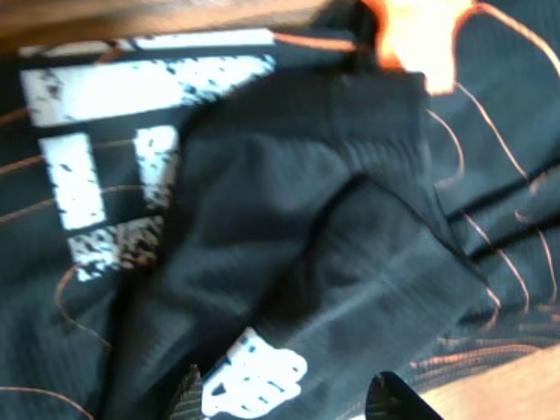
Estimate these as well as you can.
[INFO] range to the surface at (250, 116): 4.4 inches
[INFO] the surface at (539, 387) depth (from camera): 10.5 inches
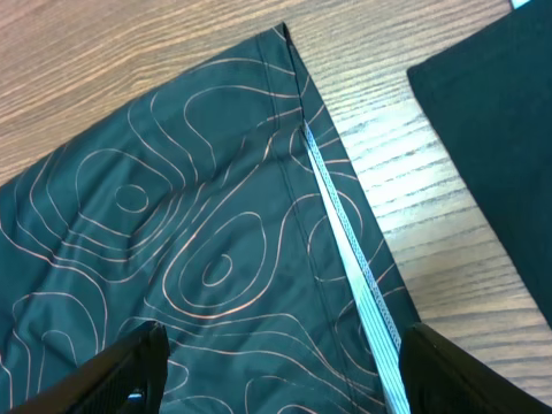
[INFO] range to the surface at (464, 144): 8.2 inches
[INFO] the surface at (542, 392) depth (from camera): 7.6 inches
